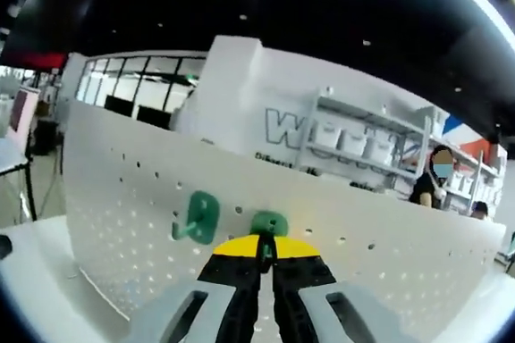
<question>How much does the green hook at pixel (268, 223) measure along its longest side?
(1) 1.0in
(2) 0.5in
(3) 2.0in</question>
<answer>1</answer>
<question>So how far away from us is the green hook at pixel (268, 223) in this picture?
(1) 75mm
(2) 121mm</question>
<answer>2</answer>
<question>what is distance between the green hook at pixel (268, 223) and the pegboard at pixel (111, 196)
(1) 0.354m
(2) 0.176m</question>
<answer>2</answer>
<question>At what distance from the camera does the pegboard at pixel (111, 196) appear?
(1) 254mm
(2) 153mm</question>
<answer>2</answer>
